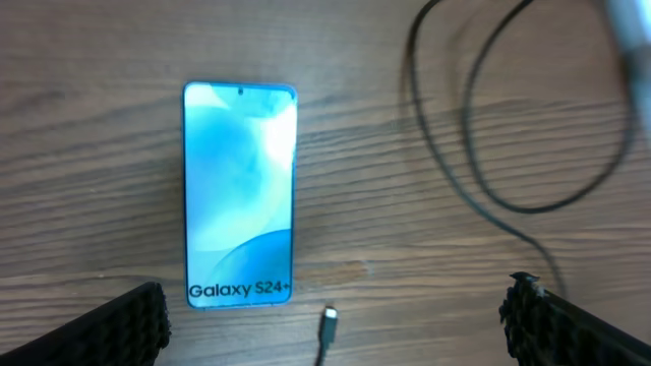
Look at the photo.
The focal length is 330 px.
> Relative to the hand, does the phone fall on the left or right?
left
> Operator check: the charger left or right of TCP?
right
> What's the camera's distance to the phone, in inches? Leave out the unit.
9.0
